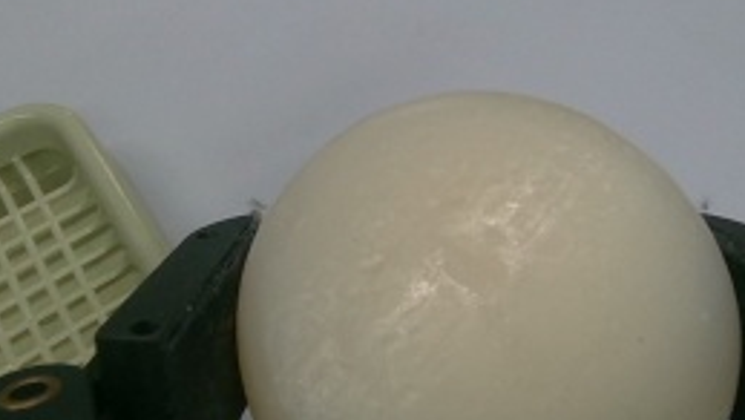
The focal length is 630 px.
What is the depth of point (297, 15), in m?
0.268
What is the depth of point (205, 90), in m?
0.247
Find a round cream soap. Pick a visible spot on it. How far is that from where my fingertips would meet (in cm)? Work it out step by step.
Where the fingertips would meet: at (459, 260), depth: about 11.4 cm
Round cream soap: at (487, 326), depth: about 6.8 cm
Ahead = object depth - fingertip depth = 6.8 - 11.4 = -4.6 cm
Right of the fingertips: about -0.1 cm
Down from the fingertips: about 0.4 cm
Straight-line distance = sqrt(ahead^2 + right^2 + down^2) = sqrt((-4.6)^2 + (-0.1)^2 + 0.4^2) = 4.6 cm
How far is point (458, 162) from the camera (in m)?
0.077
